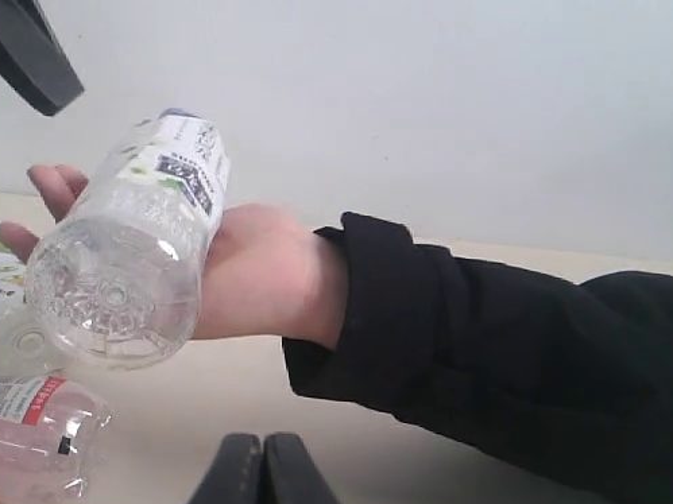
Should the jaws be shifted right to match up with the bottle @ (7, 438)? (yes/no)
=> No
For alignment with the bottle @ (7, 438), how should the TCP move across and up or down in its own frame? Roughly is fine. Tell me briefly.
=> The gripper should go 11 centimeters left and 9 centimeters down.
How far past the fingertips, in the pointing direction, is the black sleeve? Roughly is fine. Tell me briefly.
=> Around 15 centimeters forward.
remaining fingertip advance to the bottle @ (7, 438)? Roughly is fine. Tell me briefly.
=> About 15 centimeters, forward only.
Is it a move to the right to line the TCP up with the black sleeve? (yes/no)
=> Yes
